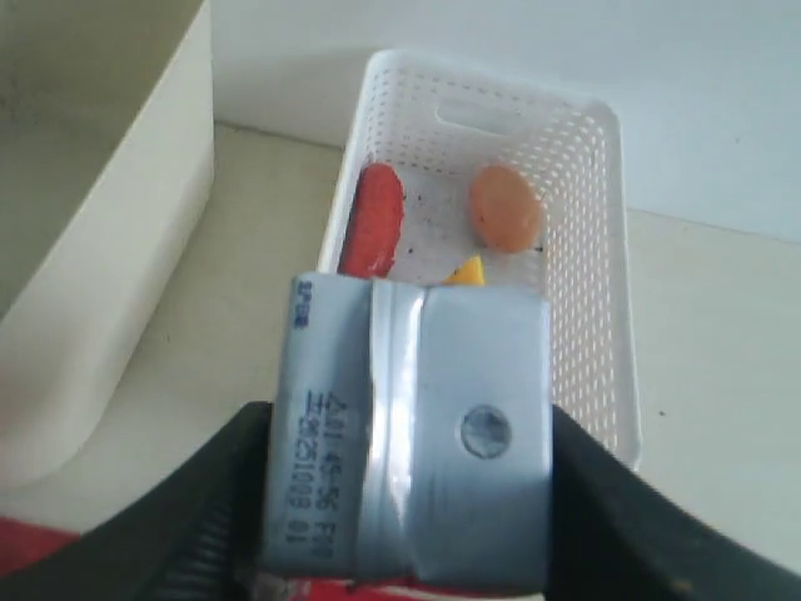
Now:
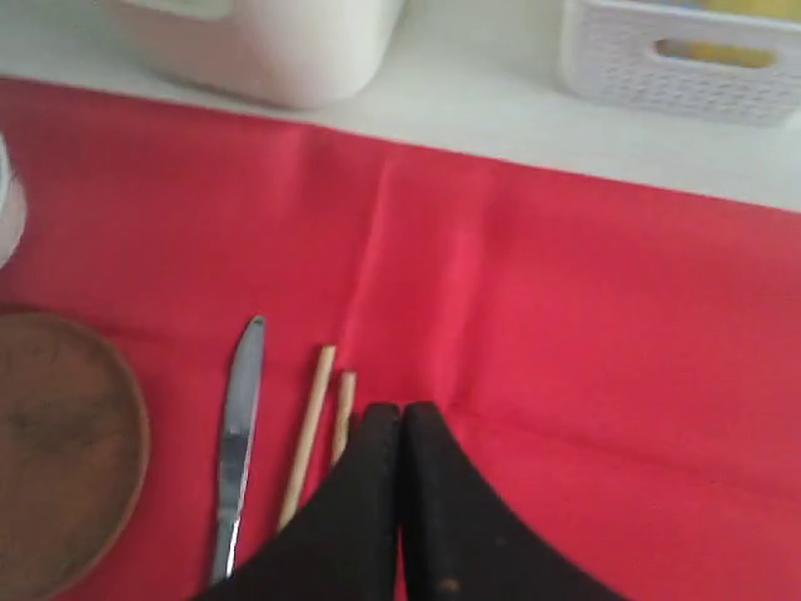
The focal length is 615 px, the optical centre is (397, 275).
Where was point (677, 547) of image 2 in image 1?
out of view
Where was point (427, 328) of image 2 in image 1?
out of view
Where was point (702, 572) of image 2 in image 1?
out of view
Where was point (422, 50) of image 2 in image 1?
[141, 402]
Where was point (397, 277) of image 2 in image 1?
out of view
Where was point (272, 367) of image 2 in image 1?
out of view
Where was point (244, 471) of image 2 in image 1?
out of view
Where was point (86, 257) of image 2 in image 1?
out of view
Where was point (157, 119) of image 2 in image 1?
out of view
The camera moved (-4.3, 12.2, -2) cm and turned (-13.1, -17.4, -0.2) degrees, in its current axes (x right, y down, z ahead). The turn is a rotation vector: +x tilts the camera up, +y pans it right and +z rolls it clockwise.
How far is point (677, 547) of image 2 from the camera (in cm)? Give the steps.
Match in image 1: out of view, so can't triangulate
Depth ≈ 27.6 cm
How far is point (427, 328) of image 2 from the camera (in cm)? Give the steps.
Match in image 1: out of view, so can't triangulate
Depth ≈ 31.7 cm
